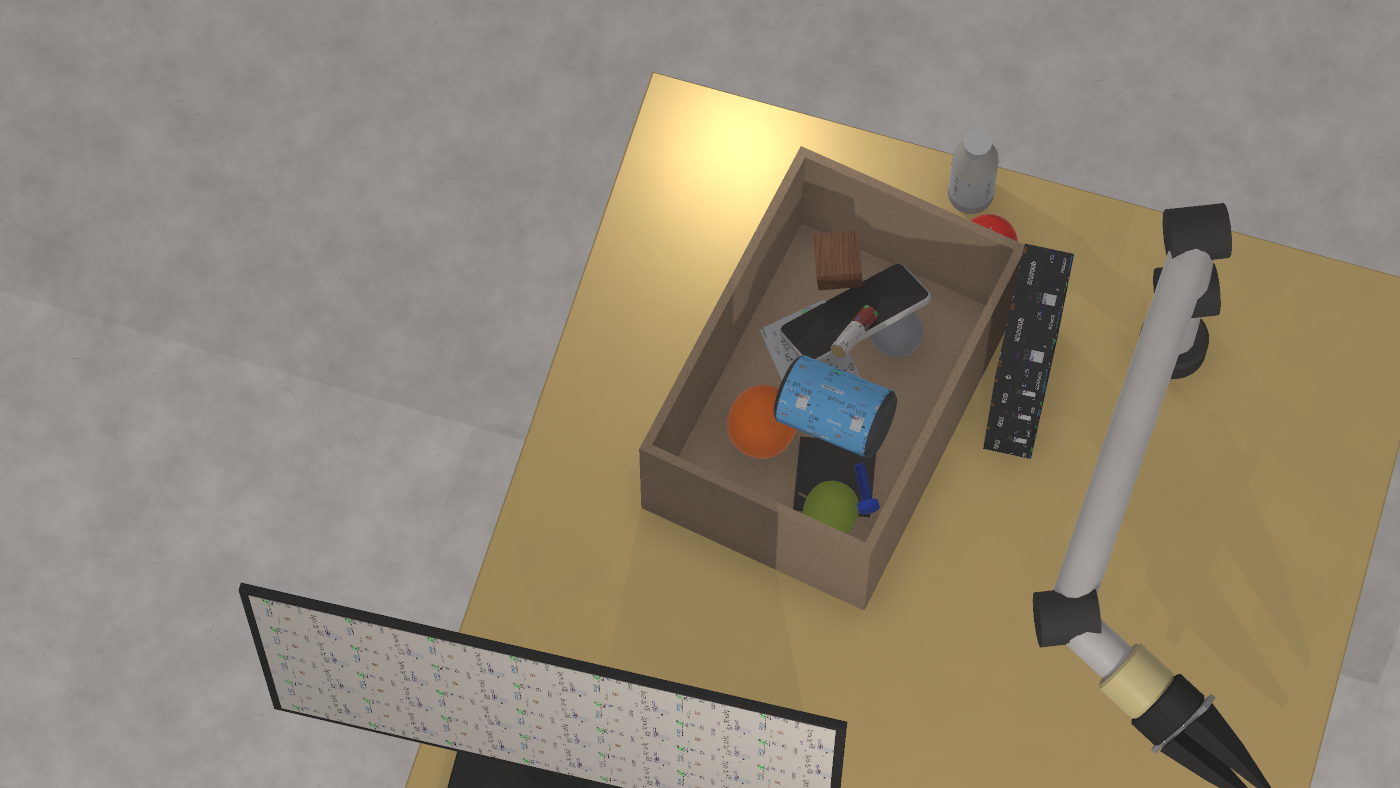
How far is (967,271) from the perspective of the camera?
4520mm

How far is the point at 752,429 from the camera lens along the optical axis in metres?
4.45

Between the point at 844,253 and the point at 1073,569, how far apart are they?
1.431ft

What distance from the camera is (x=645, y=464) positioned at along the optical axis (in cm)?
436.6

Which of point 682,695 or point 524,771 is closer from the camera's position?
point 682,695

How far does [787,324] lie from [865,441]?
18.9cm

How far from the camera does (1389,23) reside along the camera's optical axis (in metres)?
5.59

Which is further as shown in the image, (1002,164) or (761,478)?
(1002,164)

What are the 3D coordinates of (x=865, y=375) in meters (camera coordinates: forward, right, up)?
(4.545, 0.177, 0.020)

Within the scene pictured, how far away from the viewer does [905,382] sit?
14.900 feet

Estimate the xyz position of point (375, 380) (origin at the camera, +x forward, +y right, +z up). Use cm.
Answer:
(539.7, -41.1, 1.7)

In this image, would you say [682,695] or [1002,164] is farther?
[1002,164]

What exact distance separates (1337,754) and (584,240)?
115.6 centimetres

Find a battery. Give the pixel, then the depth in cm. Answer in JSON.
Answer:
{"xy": [854, 331], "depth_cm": 441.8}

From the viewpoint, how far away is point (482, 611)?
4447 millimetres

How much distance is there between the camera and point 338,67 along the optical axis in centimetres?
556.4

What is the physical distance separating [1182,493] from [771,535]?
45.4 cm

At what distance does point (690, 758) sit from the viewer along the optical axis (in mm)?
4127
